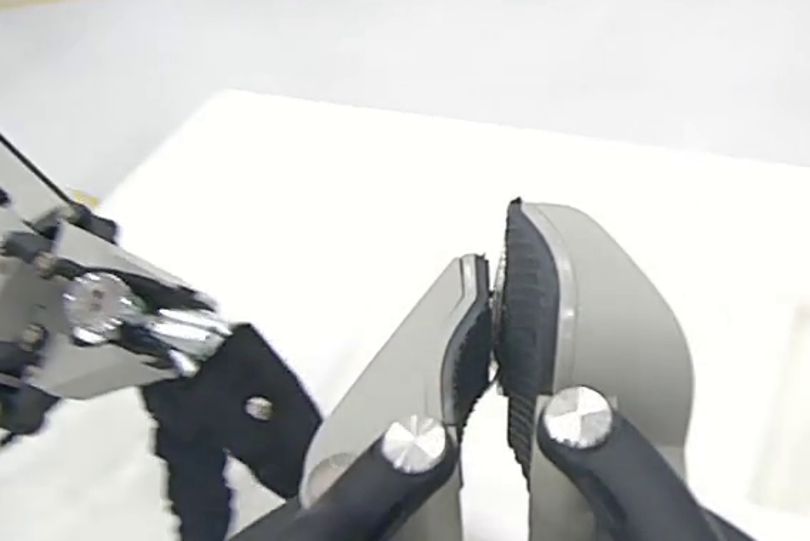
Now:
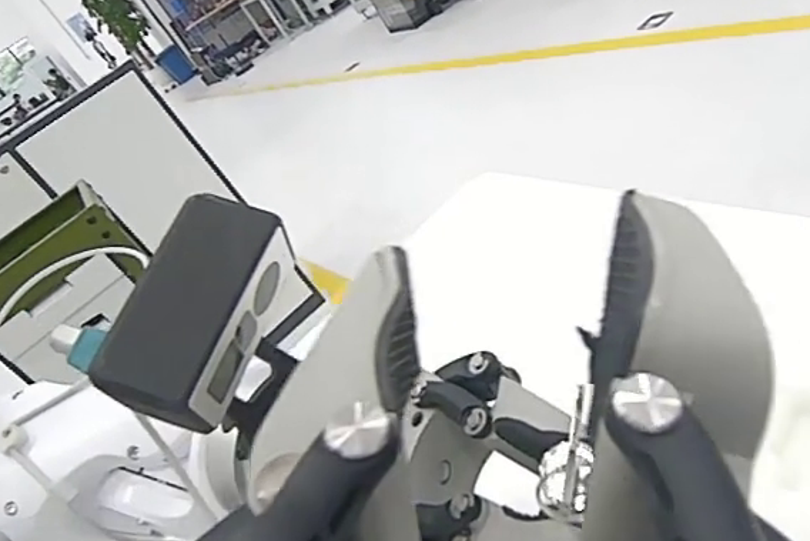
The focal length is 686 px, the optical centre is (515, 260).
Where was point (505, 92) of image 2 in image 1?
[301, 5]
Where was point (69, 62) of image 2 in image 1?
out of view
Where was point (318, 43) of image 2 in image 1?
out of view
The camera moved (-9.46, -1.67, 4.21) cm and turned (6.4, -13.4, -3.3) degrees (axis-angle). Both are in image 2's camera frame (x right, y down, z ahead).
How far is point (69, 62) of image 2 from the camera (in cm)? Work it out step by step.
Same point in image 1: out of view, so can't triangulate
Estimated depth ≈ 626.3 cm
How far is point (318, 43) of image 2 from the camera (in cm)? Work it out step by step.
Same point in image 1: out of view, so can't triangulate
Estimated depth ≈ 577.2 cm
